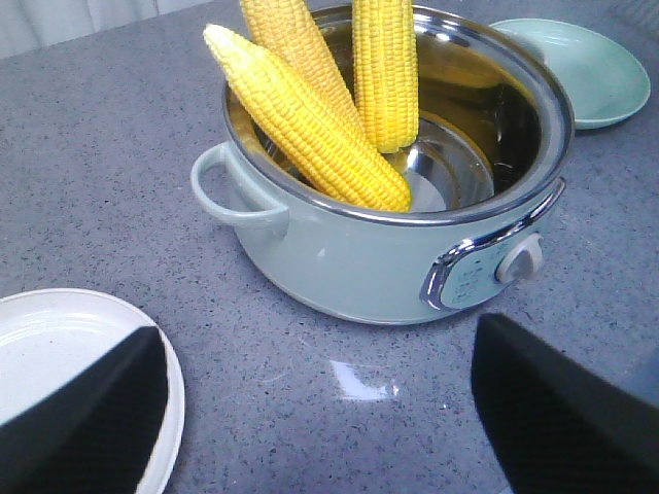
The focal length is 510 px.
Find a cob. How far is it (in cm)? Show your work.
Pixel: (327, 148)
Endpoints: (279, 146), (326, 99)
Apparent span = √((326 − 279)² + (146 − 99)²) = 66 px
Physical span ≈ 4.5 cm
Depth = focal length × physical span / apparent span = 510 × 4.5 / 66 = 34.8 cm
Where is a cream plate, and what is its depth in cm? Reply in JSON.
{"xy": [604, 82], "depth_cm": 59.8}
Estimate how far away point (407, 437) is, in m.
0.345
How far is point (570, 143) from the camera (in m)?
0.335
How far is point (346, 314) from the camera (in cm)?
35.7
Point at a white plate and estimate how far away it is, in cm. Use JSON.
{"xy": [56, 329], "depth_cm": 36.9}
